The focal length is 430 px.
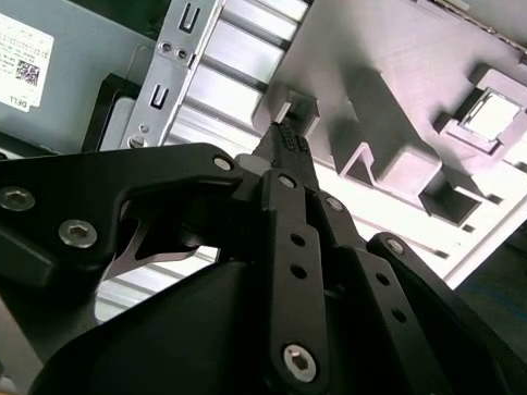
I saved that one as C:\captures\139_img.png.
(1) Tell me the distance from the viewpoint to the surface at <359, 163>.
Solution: 38.8 centimeters
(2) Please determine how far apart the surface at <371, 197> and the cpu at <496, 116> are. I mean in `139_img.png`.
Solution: 13.0 centimeters
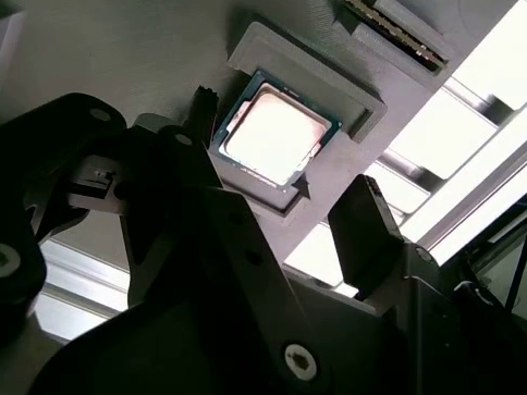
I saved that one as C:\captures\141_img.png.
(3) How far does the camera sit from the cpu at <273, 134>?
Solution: 15.8 centimeters
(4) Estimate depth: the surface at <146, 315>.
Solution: 7.0 centimeters
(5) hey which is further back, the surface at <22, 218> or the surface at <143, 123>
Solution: the surface at <143, 123>
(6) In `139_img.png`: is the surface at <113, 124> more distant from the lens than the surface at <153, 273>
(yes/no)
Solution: no
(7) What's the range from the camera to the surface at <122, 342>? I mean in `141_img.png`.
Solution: 6.3 centimeters
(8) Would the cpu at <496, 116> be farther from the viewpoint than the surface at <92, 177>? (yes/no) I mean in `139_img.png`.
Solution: yes
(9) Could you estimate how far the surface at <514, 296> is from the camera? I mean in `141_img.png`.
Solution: 104.3 centimeters
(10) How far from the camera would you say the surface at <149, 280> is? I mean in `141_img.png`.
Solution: 9.6 centimeters
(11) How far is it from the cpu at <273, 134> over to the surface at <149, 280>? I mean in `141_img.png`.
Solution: 8.0 centimeters
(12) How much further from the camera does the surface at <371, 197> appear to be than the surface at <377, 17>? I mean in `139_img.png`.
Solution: 10.2 centimeters
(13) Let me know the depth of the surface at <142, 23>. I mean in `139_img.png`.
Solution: 19.9 centimeters
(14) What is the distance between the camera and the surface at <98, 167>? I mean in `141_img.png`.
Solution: 10.0 centimeters
